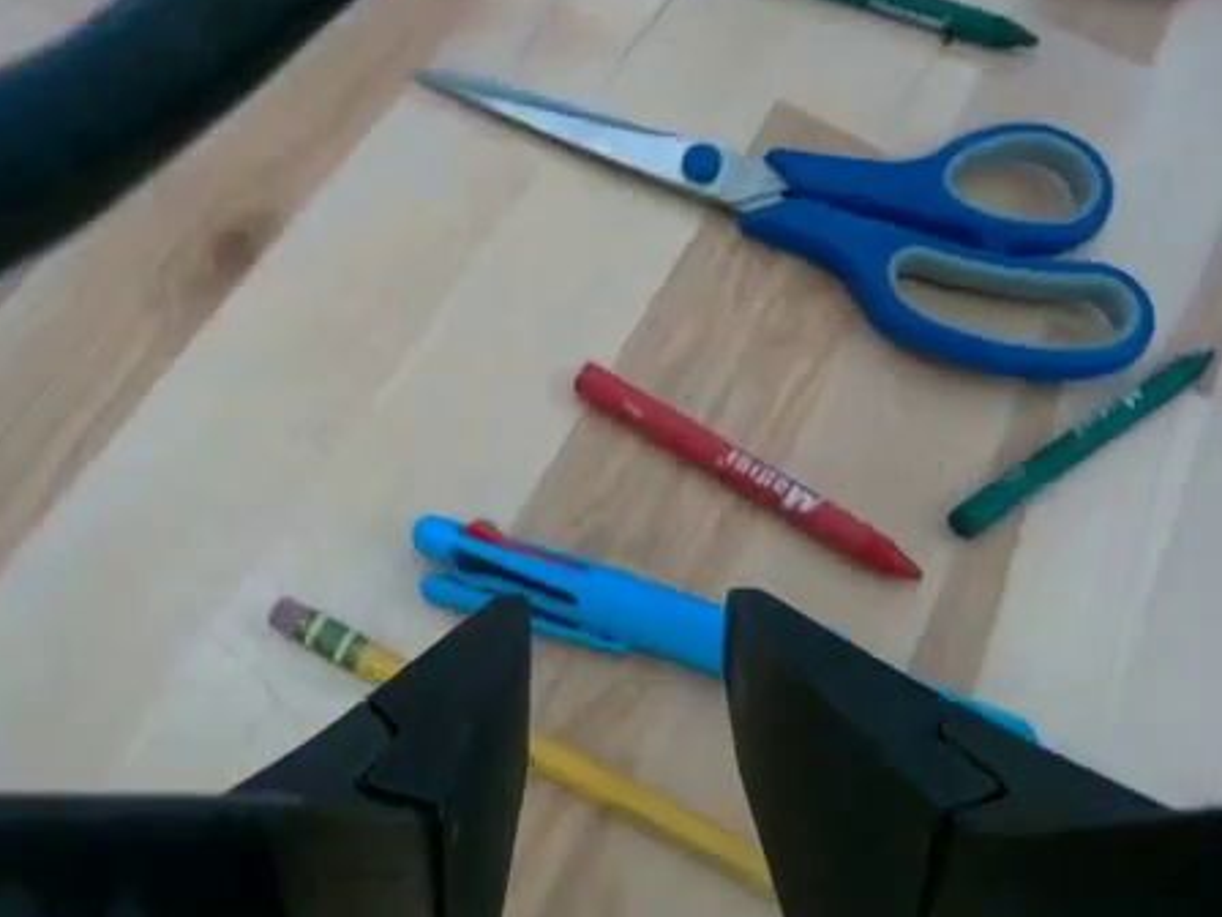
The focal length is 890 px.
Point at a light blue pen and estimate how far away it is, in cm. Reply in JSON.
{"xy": [609, 609], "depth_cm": 18.1}
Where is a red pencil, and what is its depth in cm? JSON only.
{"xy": [615, 399], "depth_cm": 20.3}
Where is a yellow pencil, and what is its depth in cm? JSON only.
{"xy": [312, 626], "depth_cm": 18.4}
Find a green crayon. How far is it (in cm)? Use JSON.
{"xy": [1136, 405], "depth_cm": 21.1}
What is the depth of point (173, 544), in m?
0.188
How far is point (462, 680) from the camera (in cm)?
7.9
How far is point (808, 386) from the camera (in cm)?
21.3
